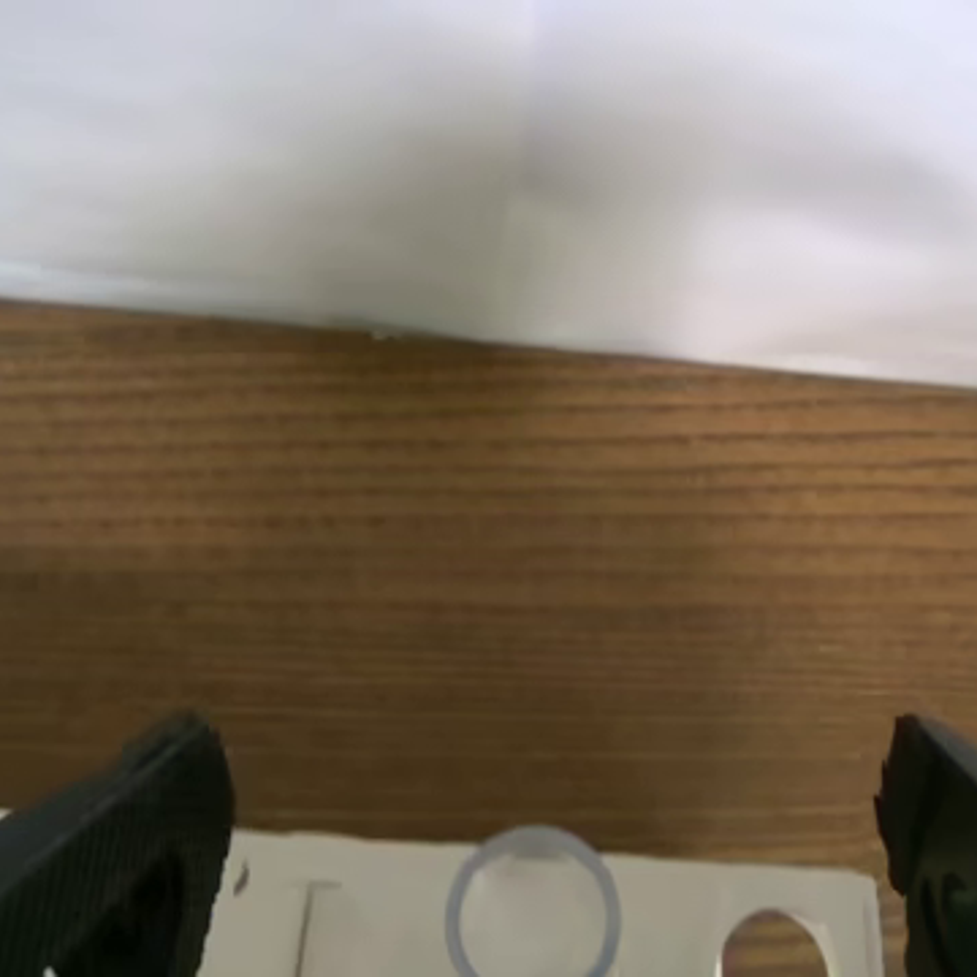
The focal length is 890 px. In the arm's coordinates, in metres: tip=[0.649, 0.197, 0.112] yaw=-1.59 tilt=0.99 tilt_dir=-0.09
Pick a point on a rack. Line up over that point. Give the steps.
Rack: at (370, 910)
Spot straight below the gripper: (495, 869)
Offset right in the picture: about -0.027 m
Offset up in the picture: about -0.009 m
Picture right, in the arm's axes = (cos(yaw), sin(yaw)) = (cos(-1.59), sin(-1.59)) = (-0.019, -1.000)
Picture up, in the arm's axes = (-sin(yaw), cos(yaw)) = (1.000, -0.019)
Move = offset right * picture right + offset up * picture up = -0.027 * (-0.019, -1.000) + (-0.009) * (1.000, -0.019) = (-0.008, 0.027) m
New position = tip + move = (0.649, 0.197) + (-0.008, 0.027) = (0.641, 0.224) m
Distance to move = sqrt((-0.008)^2 + 0.027^2) = 0.028 m
Lined up to begin with (within 0.02 m)? 0.028 >= 0.02, so no
